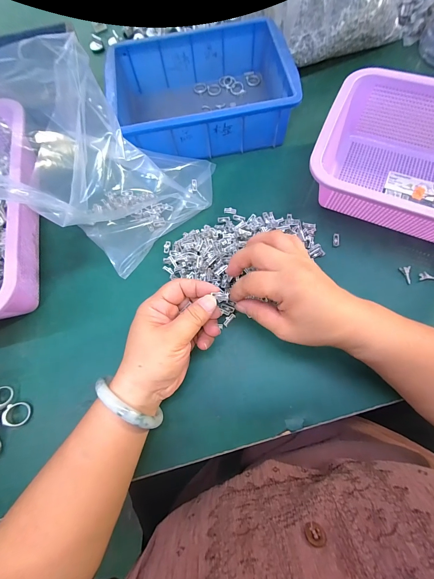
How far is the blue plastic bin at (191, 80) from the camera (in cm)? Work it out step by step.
Endpoints: (114, 109), (299, 76)
True span ≈ 27.2 cm
Span in the image = √((299 - 114)² + (109 - 76)²) = 188 px
Focal length ≈ 260 px
Distance = focal length · true span / span in the image = 260 · 27.2 / 188 = 37.6 cm
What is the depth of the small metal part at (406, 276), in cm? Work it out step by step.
Endpoints: (409, 265), (409, 284)
True span ≈ 2.2 cm
Span in the image = 284 - 265 = 19 px
Distance = focal length · true span / span in the image = 260 · 2.2 / 19 = 30.1 cm
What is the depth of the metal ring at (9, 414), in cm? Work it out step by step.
Endpoints: (1, 414), (31, 414)
True span ≈ 3.2 cm
Span in the image = 31 - 1 = 30 px
Distance = focal length · true span / span in the image = 260 · 3.2 / 30 = 27.7 cm
